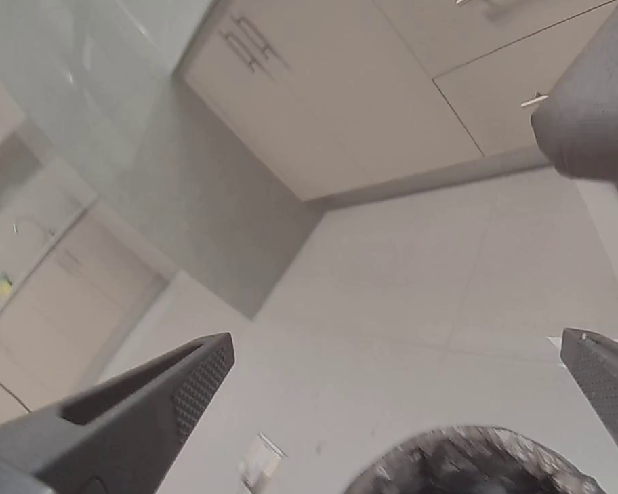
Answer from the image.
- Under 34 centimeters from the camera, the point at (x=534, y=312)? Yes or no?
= no
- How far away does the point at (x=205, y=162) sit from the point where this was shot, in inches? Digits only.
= 46.2
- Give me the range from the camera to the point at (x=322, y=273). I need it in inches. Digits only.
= 44.9
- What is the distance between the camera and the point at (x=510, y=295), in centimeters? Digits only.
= 57.7
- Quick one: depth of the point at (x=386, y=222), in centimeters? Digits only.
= 105.1
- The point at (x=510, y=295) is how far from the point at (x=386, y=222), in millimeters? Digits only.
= 519
